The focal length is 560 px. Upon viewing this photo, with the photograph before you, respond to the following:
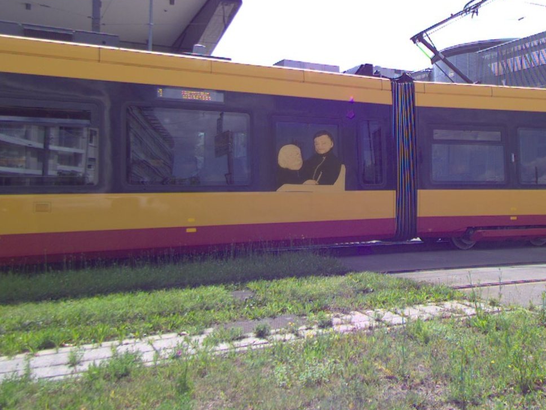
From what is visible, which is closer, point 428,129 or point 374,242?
point 428,129

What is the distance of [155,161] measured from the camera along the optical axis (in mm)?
9011

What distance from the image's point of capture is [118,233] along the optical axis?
8.61 m

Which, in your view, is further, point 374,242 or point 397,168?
point 374,242

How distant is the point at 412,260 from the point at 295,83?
3.54m

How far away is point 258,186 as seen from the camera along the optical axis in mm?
9405

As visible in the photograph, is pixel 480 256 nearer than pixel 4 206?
No

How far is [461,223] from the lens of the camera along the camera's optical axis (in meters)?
10.9

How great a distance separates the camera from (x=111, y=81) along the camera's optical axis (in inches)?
335

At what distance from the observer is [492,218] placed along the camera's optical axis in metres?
11.0

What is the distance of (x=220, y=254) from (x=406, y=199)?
3766 mm

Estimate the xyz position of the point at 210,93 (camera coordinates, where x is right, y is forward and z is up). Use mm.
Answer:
(-987, 9150, 1737)

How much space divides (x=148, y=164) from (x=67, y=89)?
149 cm

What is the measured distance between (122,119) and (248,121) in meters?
3.77

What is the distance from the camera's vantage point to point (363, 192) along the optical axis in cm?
1020

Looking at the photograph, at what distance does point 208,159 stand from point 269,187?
3.53 ft

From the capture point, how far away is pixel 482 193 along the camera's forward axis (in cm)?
1090

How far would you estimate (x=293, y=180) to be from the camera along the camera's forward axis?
31.7ft

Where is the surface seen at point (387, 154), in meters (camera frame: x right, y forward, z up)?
(2.26, 10.75, 0.95)

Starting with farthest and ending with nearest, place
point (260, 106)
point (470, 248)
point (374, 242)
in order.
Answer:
point (374, 242)
point (470, 248)
point (260, 106)

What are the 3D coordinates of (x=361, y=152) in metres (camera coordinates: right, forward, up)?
(1.64, 10.16, 0.93)

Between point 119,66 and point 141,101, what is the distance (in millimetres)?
577

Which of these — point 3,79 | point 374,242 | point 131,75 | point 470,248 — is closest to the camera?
point 3,79
